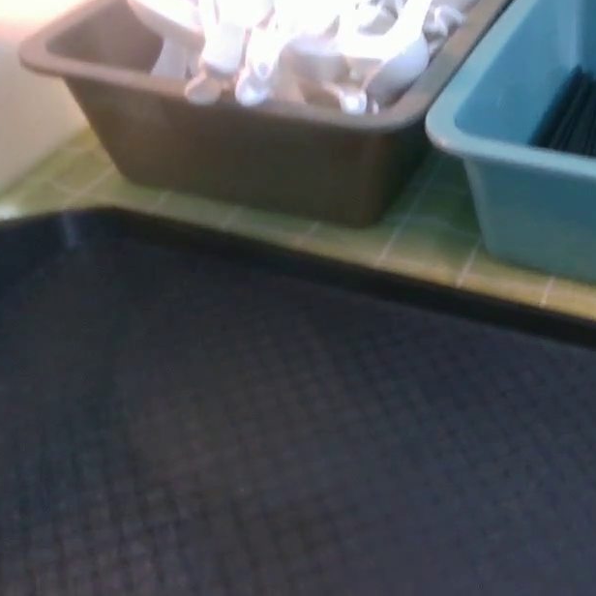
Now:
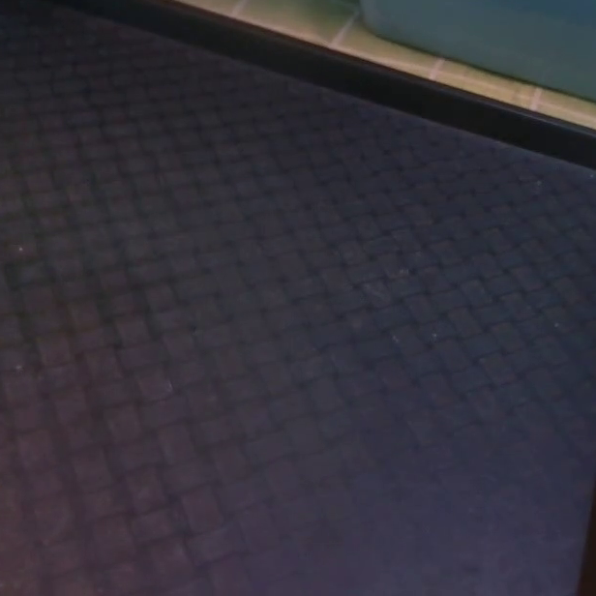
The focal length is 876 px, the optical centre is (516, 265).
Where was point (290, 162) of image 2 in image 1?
[436, 391]
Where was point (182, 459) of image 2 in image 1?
out of view
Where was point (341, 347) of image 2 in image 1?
[486, 561]
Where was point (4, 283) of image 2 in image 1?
[230, 520]
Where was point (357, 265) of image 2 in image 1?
[494, 483]
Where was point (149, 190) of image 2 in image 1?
[330, 428]
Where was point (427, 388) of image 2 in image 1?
[557, 595]
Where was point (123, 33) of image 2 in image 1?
[301, 287]
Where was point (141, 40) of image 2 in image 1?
[315, 291]
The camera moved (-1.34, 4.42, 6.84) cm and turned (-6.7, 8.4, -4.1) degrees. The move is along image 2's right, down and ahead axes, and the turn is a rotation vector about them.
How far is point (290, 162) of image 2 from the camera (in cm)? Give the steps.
In image 1: (436, 391)
Lens distortion: small
With the camera's turn undone = (436, 391) rotated by (6.7, -8.4, 4.1) degrees = (300, 279)
Shift in y = 279 - 162 = 117 px
Pixels from centre = 279 - 265 = 14 px
Depth = (focal length * move down - pixels from centre * move ahead) / shift = (876 * 4.42 - 14 * 6.84) / 117 = (3871.92 - 95.76) / 117 = 3776.16 / 117 = 32.3 cm
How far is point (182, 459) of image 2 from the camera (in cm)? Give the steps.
In image 1: out of view, so can't triangulate
Depth: about 23.2 cm
